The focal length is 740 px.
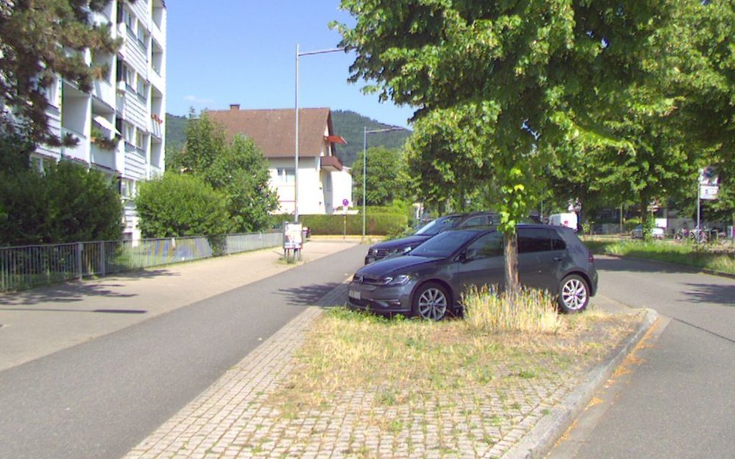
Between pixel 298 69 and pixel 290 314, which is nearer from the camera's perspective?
pixel 290 314

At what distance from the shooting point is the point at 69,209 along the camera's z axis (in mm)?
16231

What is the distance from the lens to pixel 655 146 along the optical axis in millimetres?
29488

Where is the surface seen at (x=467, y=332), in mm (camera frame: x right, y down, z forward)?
(1192, 1194, 9104)

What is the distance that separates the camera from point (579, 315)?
10.8 m

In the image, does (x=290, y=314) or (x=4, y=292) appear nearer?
(x=290, y=314)

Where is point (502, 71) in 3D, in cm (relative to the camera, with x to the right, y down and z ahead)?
(159, -182, 894)

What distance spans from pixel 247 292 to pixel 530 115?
682 cm

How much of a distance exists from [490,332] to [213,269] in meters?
11.9

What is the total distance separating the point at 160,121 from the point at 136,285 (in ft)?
97.4

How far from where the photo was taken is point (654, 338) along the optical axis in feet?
31.0

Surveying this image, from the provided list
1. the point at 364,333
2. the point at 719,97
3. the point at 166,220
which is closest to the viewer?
the point at 364,333

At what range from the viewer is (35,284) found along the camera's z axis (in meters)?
13.6

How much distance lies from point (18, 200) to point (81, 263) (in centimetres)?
203

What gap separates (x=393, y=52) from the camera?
8.94 metres

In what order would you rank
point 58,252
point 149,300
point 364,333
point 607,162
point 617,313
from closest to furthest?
1. point 364,333
2. point 617,313
3. point 149,300
4. point 58,252
5. point 607,162

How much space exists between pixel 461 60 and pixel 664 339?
415cm

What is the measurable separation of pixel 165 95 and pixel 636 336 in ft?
128

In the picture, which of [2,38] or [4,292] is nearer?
[2,38]

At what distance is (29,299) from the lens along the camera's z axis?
11568 mm

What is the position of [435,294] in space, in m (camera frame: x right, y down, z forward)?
(0.99, 0.93, 11.20)

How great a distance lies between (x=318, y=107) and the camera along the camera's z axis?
69166mm

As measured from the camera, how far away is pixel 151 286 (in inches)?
563
